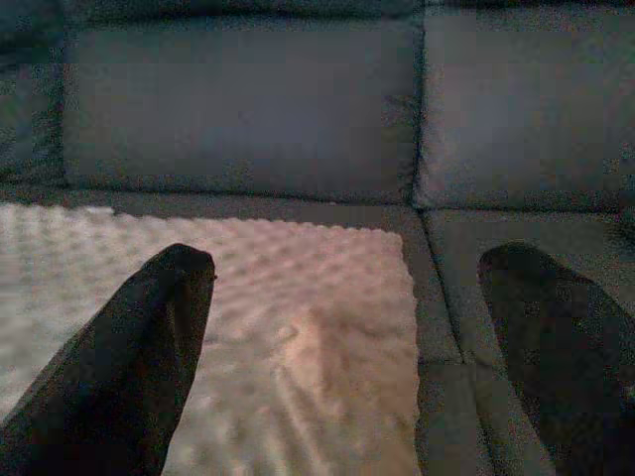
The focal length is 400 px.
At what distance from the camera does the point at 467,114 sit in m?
0.517

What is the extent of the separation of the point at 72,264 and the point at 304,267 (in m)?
0.172

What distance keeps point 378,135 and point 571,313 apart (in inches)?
19.55

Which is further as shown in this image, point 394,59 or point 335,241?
point 394,59

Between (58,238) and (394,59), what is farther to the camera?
(394,59)

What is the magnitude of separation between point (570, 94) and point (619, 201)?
0.150 meters

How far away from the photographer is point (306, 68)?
532mm

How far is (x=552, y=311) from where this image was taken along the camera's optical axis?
0.072 metres

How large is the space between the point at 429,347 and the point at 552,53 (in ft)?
1.362

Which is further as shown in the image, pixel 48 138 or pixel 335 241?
pixel 48 138

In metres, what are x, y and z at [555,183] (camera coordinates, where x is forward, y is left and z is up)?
(0.509, -0.300, 0.065)

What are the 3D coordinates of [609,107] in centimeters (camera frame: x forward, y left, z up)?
(48.7, -35.4, 15.6)

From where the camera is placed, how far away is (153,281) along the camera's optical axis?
76 millimetres

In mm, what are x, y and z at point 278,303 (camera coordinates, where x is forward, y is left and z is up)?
(254, 26, -43)

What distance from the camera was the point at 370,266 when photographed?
298 mm

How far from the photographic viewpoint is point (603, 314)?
6.6 cm

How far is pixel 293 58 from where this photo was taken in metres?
0.533

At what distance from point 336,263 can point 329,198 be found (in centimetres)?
26.9

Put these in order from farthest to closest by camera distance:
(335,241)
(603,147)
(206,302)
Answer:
(603,147)
(335,241)
(206,302)

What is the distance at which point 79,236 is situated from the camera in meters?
0.327

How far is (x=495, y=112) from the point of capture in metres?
0.508

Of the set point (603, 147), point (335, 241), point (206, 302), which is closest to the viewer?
point (206, 302)

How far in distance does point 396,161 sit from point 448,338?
285 millimetres
